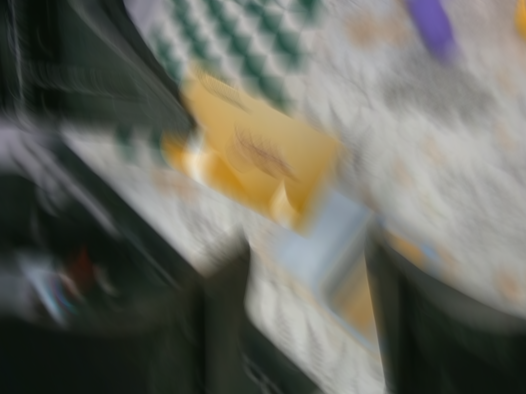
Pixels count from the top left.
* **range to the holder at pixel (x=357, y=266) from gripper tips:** 17 centimetres
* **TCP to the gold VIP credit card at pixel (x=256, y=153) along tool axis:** 5 centimetres
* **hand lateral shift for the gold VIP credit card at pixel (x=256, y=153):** 3 centimetres left
